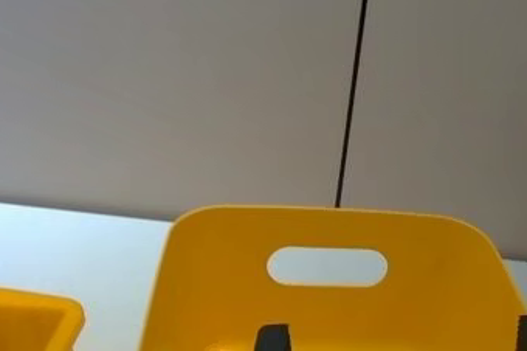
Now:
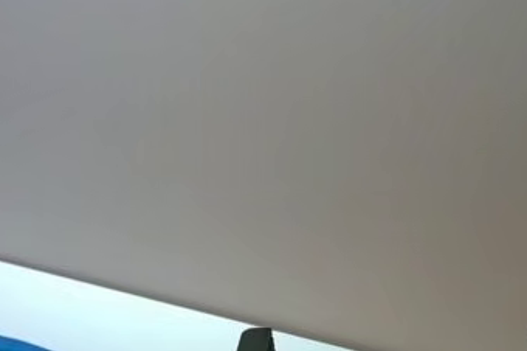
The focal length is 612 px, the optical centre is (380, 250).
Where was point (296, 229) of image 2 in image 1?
[16, 70]
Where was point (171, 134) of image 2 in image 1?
out of view
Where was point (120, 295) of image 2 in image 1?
out of view
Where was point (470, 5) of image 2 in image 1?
out of view
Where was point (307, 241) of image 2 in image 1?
[34, 86]
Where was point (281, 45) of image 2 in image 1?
out of view
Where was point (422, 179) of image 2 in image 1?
out of view
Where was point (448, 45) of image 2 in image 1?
out of view
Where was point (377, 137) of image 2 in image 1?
out of view
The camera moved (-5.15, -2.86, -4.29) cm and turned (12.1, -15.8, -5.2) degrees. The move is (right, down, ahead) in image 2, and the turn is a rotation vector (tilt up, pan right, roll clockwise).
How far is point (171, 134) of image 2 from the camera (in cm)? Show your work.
In image 1: out of view, so can't triangulate
Depth ≈ 57.0 cm
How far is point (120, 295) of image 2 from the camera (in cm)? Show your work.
In image 1: out of view, so can't triangulate
Depth ≈ 64.8 cm
